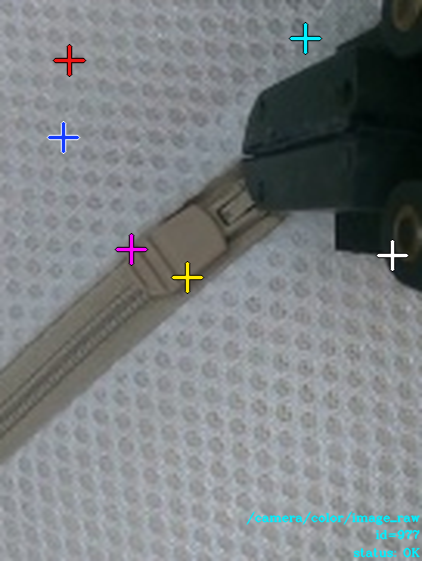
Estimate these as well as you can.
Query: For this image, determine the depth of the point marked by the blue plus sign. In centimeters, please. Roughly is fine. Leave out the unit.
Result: 13
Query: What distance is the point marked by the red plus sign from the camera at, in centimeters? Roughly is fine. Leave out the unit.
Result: 12
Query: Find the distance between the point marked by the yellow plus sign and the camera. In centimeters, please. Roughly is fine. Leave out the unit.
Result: 11
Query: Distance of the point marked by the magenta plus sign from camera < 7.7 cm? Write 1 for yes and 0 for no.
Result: 0
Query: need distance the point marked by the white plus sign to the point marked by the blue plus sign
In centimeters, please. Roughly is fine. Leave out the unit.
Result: 8
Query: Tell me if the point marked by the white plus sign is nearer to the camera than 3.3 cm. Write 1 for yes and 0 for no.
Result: 0
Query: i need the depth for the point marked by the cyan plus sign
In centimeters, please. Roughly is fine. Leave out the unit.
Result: 10
